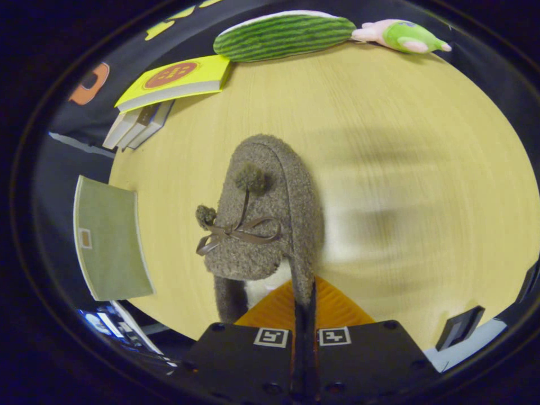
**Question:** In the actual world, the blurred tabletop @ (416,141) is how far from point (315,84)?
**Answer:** 171 millimetres.

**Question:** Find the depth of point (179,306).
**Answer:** 255 millimetres.

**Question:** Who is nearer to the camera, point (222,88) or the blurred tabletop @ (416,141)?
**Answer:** The blurred tabletop @ (416,141).

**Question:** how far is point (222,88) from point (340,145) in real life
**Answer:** 295 millimetres.

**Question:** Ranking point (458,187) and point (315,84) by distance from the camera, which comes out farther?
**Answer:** Point (315,84).

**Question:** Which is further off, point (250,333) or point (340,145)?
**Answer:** Point (340,145).

